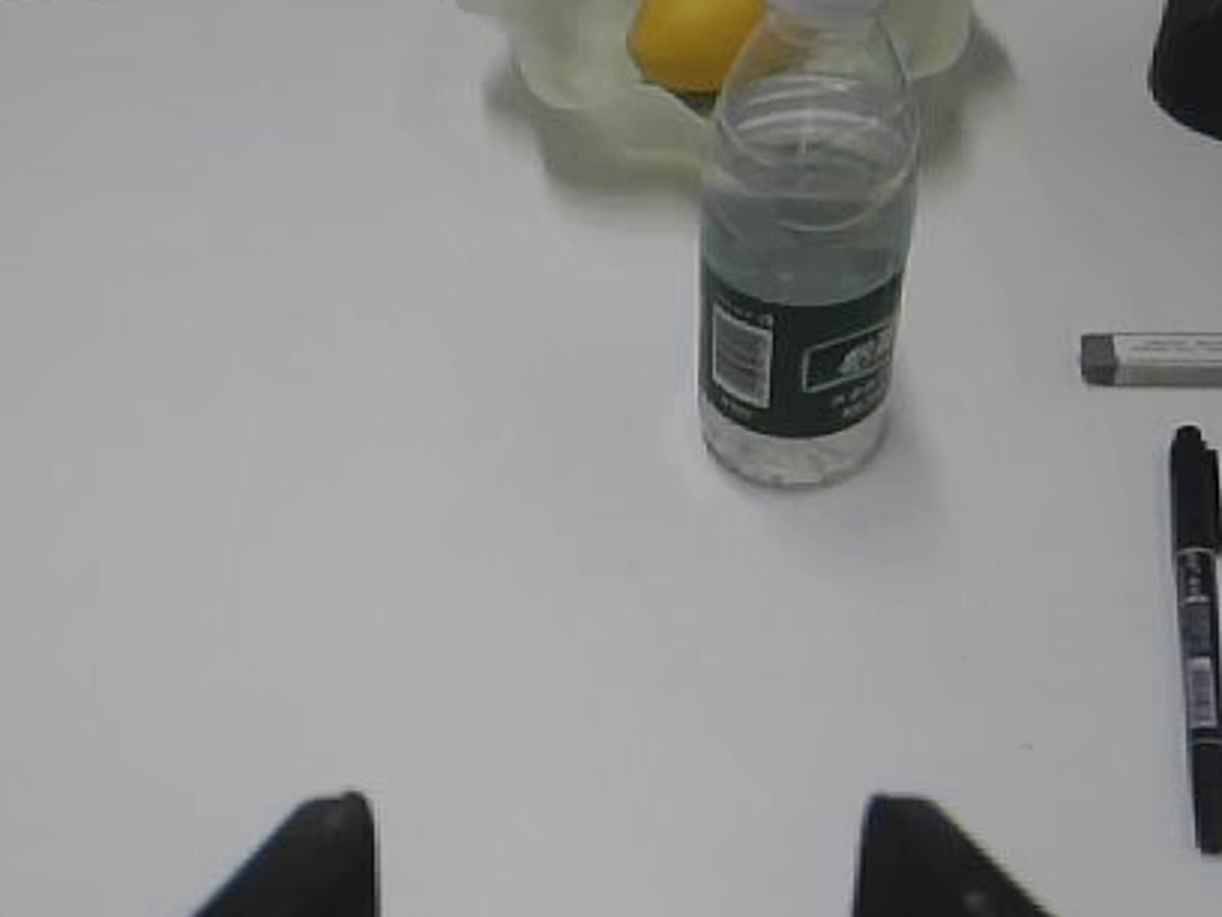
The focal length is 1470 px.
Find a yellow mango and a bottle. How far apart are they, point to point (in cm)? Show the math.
Yellow mango: pixel (702, 7), depth ≈ 55.5 cm
Bottle: pixel (813, 124), depth ≈ 36.5 cm
Gap in the image plane ≈ 9.4 cm
Depth gap = 55.5 − 36.5 = 19.0 cm
Distance = √(gap in the image plane² + depth gap²) = √(9.4² + 19.0²) = 21.2 cm
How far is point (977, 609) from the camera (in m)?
0.421
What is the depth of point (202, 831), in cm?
39.1
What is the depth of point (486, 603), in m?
0.434
